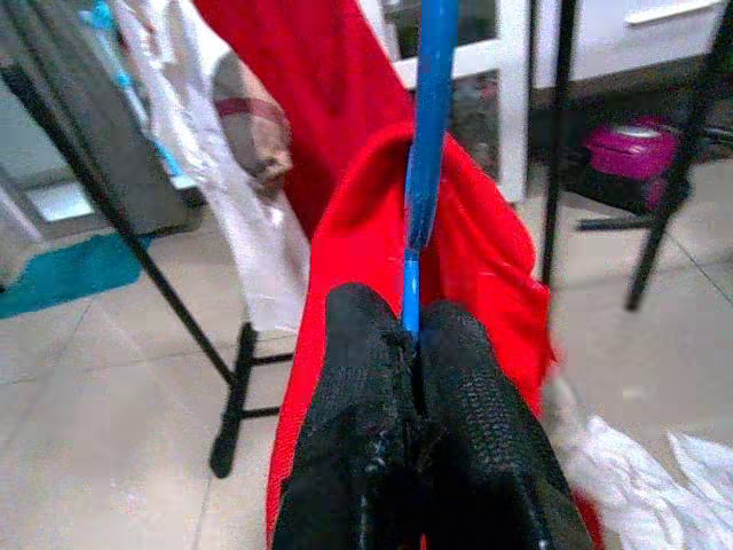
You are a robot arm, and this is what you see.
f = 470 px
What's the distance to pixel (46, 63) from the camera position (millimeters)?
1109
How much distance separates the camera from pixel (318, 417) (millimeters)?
62
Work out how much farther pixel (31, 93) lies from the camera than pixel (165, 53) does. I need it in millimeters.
159
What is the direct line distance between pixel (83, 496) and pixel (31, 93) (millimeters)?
736
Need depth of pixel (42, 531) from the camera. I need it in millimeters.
858
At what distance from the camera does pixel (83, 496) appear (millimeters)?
893
